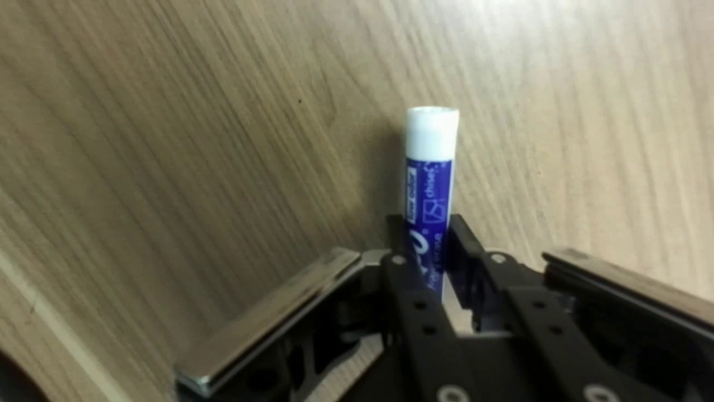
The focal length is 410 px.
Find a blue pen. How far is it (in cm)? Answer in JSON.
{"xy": [431, 190], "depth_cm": 15.0}
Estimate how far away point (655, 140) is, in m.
0.179
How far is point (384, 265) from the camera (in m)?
0.125
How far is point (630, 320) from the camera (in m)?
0.104
